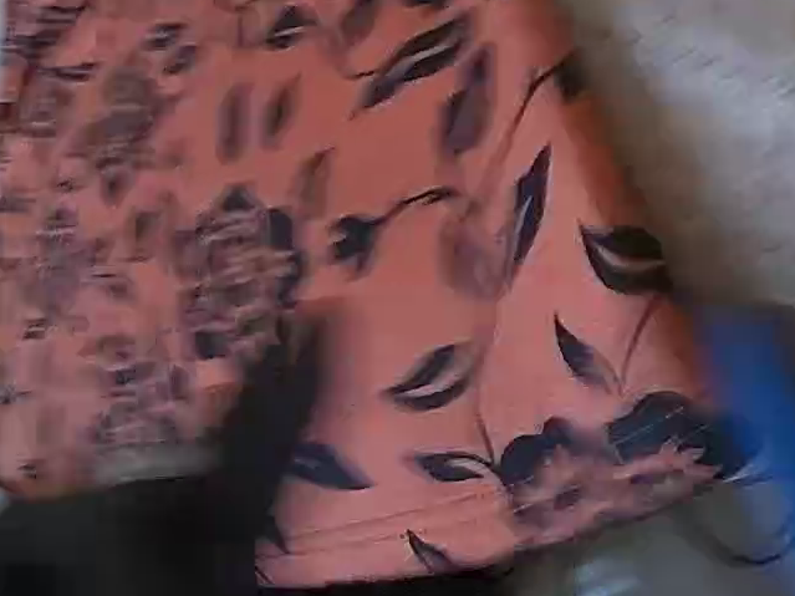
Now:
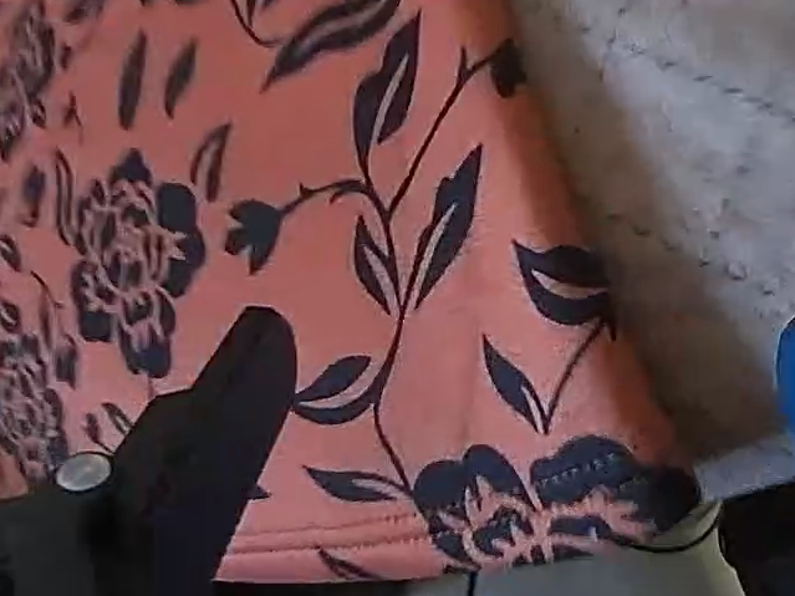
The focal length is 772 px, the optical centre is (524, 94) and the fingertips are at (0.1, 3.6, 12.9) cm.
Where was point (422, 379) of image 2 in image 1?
[504, 361]
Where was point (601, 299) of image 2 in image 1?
[658, 271]
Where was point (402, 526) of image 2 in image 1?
[488, 503]
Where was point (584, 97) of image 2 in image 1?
[635, 100]
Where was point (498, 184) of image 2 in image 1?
[564, 180]
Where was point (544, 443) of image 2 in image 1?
[618, 405]
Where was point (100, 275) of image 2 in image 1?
[211, 298]
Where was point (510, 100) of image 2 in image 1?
[572, 106]
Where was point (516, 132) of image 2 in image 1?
[578, 133]
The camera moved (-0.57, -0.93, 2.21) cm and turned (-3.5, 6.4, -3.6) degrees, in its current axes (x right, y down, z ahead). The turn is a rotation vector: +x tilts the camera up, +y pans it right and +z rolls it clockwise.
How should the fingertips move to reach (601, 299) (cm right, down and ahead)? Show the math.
Same point in image 1: (658, 271)
Lens distortion: small
With the camera's turn undone = (658, 271) rotated by (3.5, -6.4, 3.6) degrees = (560, 225)
Disparity in y = 225 - 299 = -74 px
Pixels from centre = 225 - 94 = 131 px
Depth = (focal length * move down - pixels from centre * move ahead) / disparity = (772 * (-0.93) - 131 * 2.21) / (-74) = (-717.96 - 289.51) / (-74) = -1007.47 / (-74) = 13.6 cm
Right of the camera = (x - centre x) * depth / focal length = (601 - 524) * 13.6 / 772 = 1.4 cm
Down from the camera = (y - centre y) * depth / focal length = (299 - 94) * 13.6 / 772 = 3.6 cm
Offset = (right, down, depth) - fingertips = (1.4, 3.6, 13.6) - (0.1, 3.6, 12.9) = (1.3, 0.0, 0.7) cm
Between the fingers? maybe
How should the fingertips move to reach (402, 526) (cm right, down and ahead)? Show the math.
Same point in image 1: (488, 503)
Lens distortion: too large to triangulate
Depth ≈ 14.4 cm
Right of the camera ≈ -2.6 cm
Down from the camera ≈ 9.2 cm
Offset = (right, down, depth) - fingertips = (-2.6, 9.2, 14.4) - (0.1, 3.6, 12.9) = (-2.7, 5.6, 1.5) cm
Between the fingers? no
